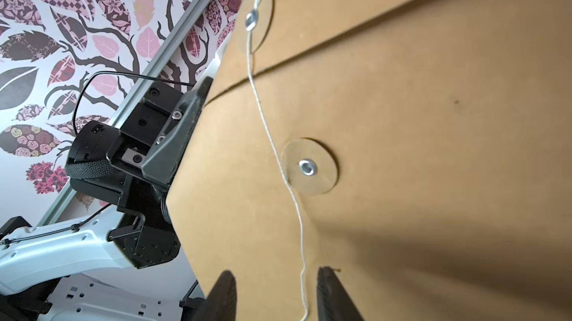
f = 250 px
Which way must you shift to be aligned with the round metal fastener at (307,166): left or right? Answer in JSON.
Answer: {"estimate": "right"}
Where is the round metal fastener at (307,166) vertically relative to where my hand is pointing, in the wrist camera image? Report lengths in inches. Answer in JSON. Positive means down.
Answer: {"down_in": -1.4}
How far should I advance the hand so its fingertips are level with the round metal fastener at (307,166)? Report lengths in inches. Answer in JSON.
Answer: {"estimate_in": 0.7}
